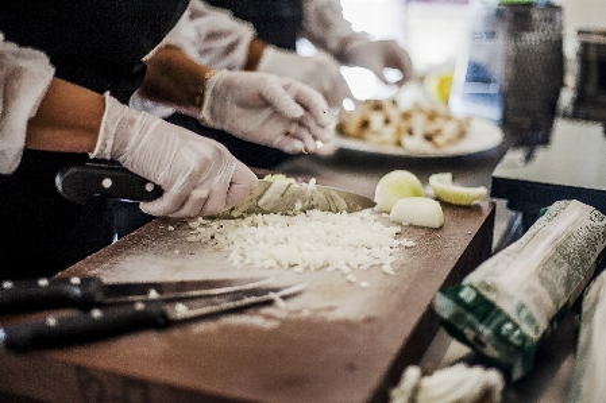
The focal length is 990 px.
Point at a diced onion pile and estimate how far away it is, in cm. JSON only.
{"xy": [304, 240], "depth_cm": 100.3}
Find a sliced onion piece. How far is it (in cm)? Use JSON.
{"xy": [455, 190], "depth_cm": 110.4}
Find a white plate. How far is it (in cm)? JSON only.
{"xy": [463, 147], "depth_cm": 138.8}
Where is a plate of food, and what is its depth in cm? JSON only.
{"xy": [413, 131], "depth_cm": 142.0}
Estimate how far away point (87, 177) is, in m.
0.978
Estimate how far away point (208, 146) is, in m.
1.009
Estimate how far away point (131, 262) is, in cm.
96.9
